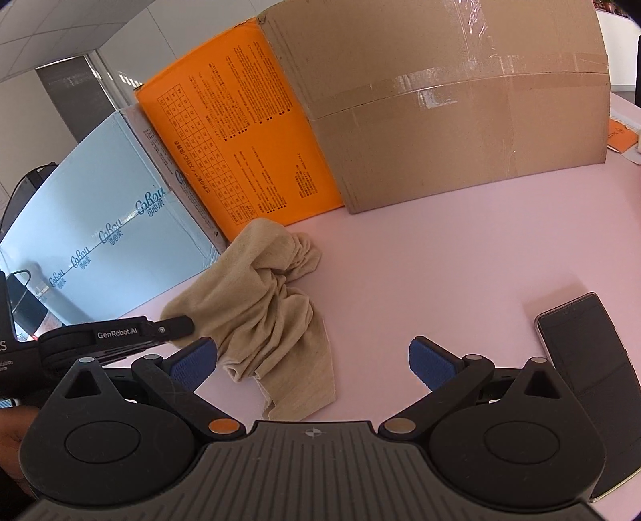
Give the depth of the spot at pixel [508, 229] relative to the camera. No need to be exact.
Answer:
11 in, roughly.
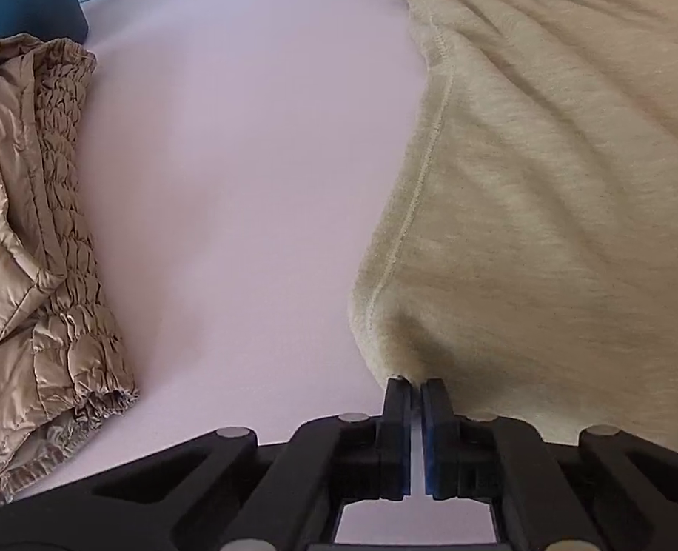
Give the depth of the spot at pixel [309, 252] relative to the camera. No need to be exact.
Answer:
8 in, roughly.
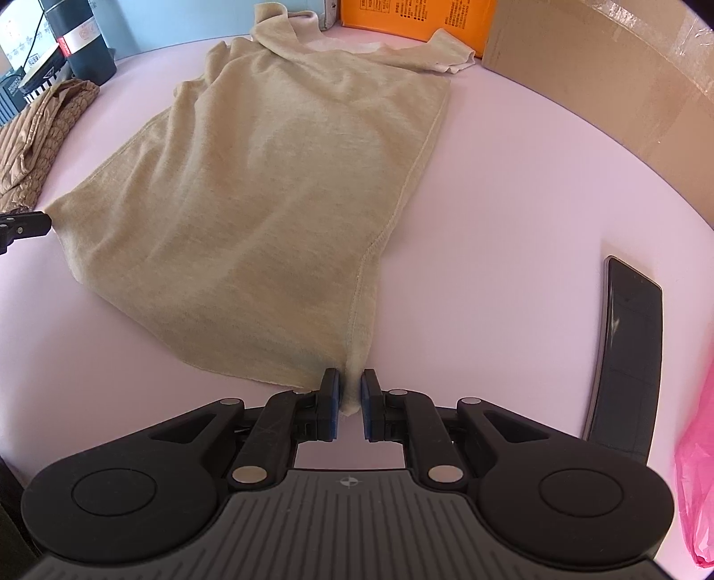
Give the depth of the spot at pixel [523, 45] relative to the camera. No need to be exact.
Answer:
10 in, roughly.
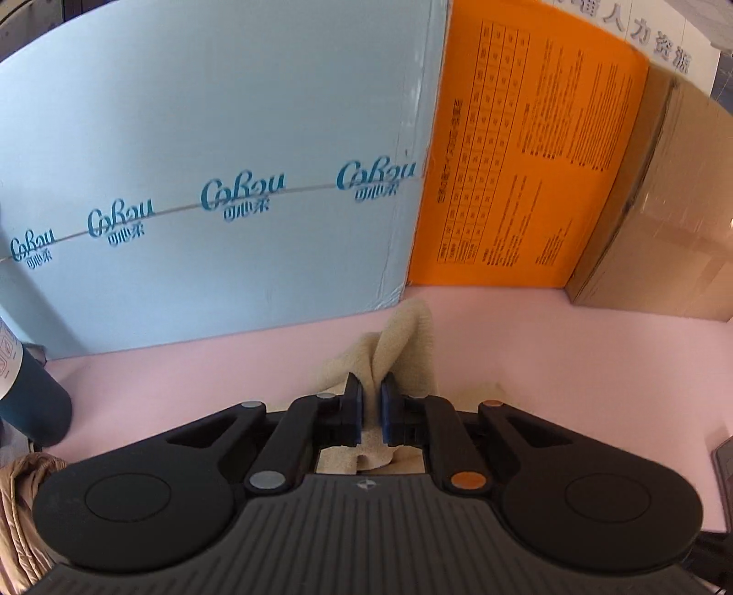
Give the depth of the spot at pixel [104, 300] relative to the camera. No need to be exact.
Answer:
10 in, roughly.
